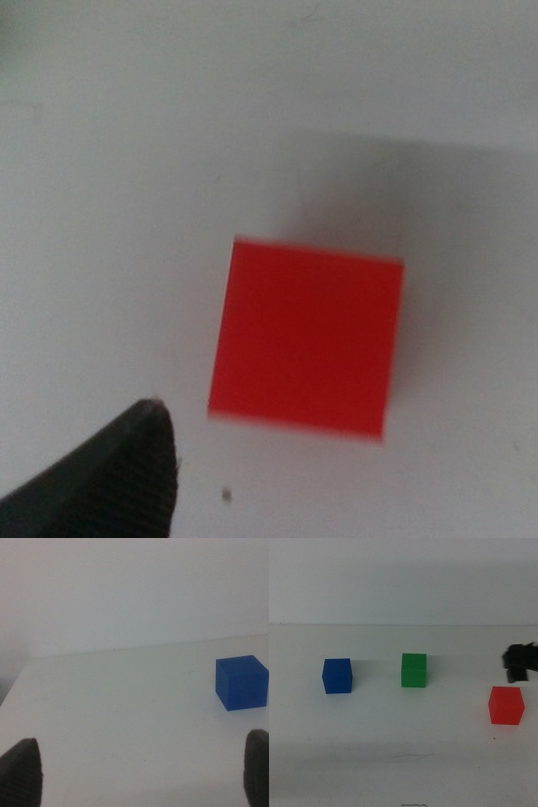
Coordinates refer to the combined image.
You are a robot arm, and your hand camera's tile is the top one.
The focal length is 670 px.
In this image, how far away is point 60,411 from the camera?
252 mm

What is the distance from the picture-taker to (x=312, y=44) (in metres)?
0.254

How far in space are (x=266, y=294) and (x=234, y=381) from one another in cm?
2.6

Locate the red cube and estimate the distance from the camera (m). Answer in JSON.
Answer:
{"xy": [308, 337], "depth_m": 0.189}

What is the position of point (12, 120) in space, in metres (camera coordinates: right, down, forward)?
(-0.094, -0.055, 0.263)

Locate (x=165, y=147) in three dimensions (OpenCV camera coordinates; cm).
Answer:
(-3.8, -4.5, 25.6)

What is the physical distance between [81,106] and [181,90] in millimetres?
38

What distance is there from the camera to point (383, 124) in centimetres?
24.9

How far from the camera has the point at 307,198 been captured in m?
0.249

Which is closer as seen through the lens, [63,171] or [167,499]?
[167,499]

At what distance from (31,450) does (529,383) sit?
179mm

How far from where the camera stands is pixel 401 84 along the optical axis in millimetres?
250

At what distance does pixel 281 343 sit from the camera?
0.190 metres

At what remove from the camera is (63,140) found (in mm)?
260

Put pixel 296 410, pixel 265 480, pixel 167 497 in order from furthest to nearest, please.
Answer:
1. pixel 265 480
2. pixel 296 410
3. pixel 167 497

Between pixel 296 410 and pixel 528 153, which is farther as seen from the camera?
pixel 528 153

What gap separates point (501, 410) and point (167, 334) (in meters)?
0.123

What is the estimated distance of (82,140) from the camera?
260mm
